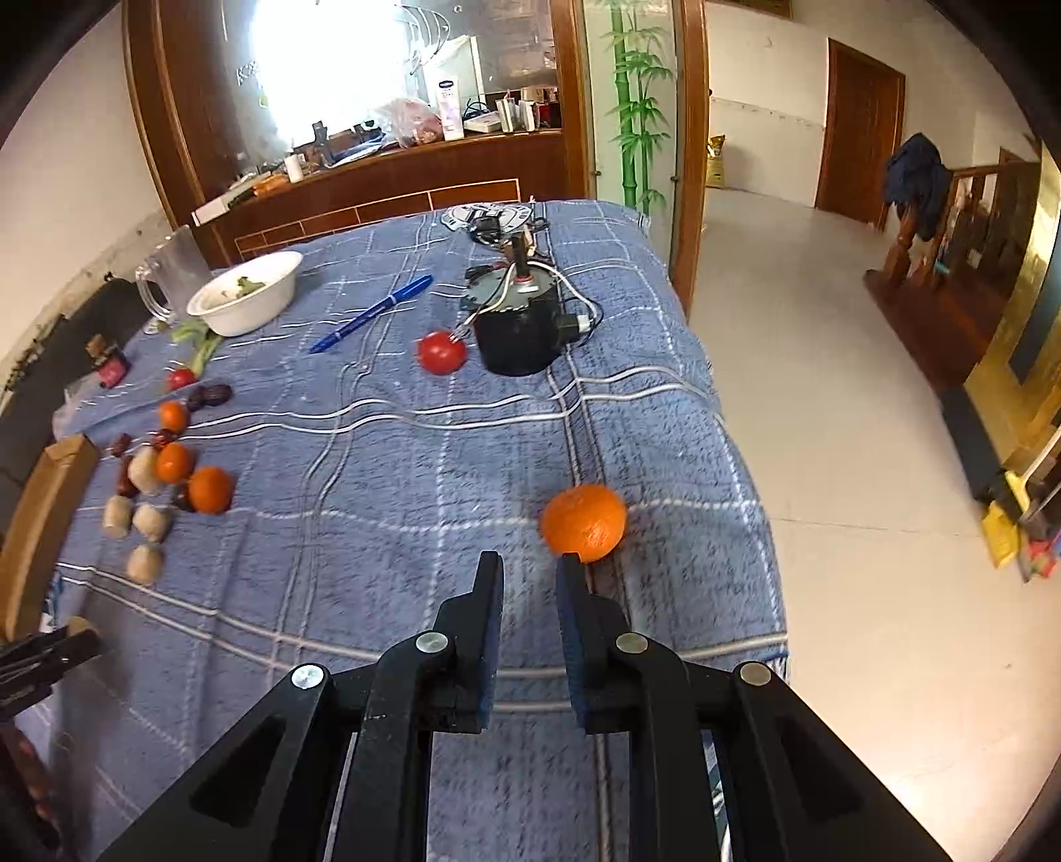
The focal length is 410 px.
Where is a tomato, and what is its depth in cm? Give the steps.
Location: (441, 351)
Edge pixels: (417, 358), (467, 348)
Size in pixels = sqrt((467 - 417)**2 + (358 - 348)**2) = 51 px
True size ~ 3.5 cm
Depth = focal length * true size / size in pixels = 410 * 3.5 / 51 = 28.1 cm
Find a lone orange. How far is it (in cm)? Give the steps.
Location: (584, 521)
Edge pixels: (548, 547), (621, 499)
Size in pixels = sqrt((621 - 548)**2 + (547 - 499)**2) = 87 px
True size ~ 3.7 cm
Depth = focal length * true size / size in pixels = 410 * 3.7 / 87 = 17.4 cm
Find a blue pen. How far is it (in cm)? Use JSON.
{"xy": [372, 313], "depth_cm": 34.1}
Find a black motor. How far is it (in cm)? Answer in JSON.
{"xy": [518, 327], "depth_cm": 23.4}
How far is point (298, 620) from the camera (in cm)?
17.0
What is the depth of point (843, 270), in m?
1.902
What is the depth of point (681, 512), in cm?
17.8
